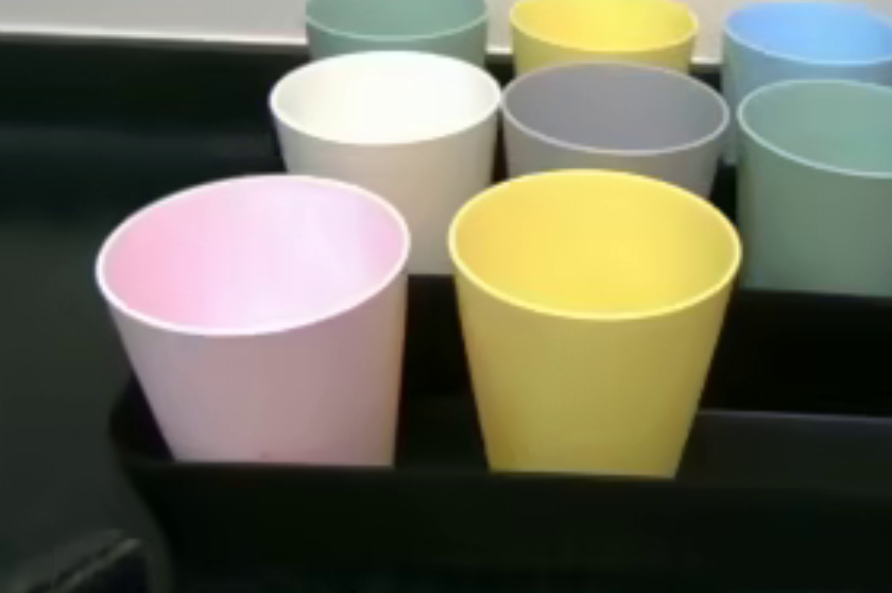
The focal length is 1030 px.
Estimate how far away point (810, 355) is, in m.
0.346
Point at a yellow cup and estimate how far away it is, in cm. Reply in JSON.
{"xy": [594, 253], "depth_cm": 32.0}
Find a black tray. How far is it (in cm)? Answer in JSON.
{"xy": [884, 460], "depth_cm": 34.3}
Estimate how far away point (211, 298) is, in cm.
29.9
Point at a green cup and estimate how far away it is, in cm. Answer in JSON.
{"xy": [352, 7], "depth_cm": 46.3}
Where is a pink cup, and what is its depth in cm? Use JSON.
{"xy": [253, 266], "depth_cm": 30.5}
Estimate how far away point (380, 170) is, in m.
0.337
